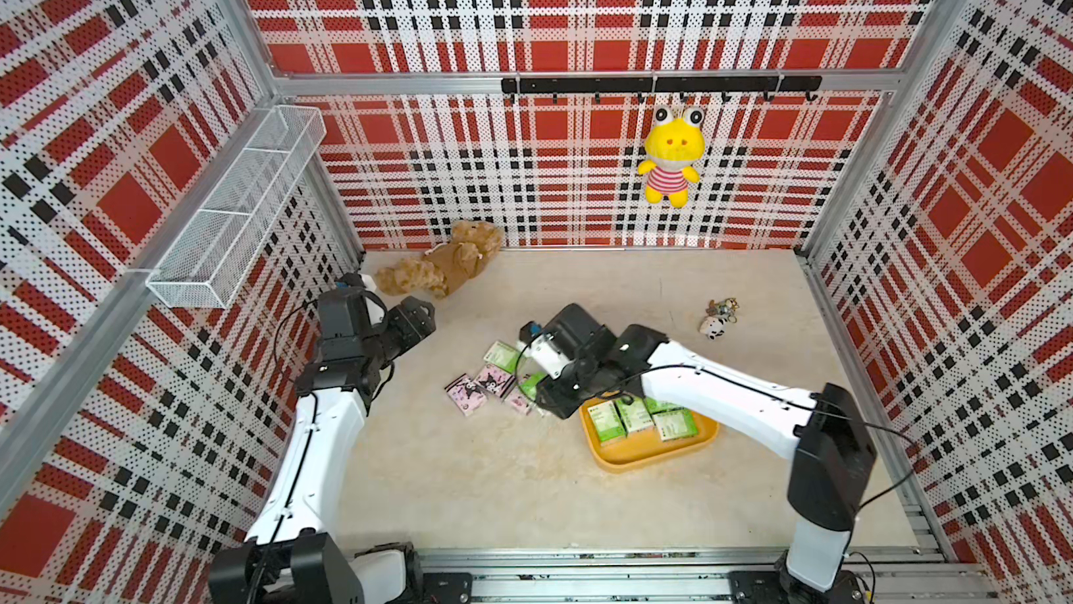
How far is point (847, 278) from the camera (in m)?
1.140
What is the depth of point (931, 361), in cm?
88.0
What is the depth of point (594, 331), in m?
0.644
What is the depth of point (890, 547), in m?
0.824
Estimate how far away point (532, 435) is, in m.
0.926
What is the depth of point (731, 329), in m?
1.099
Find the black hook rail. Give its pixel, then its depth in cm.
(725, 84), 90.5 cm
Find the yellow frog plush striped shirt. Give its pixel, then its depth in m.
(676, 141), 0.925 m
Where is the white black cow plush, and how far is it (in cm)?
(712, 327), 106.1 cm
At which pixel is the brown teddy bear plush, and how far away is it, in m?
(440, 269), 1.074 m
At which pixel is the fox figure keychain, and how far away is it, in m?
(728, 307), 1.103 m
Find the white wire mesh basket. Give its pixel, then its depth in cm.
(202, 268), 69.4 cm
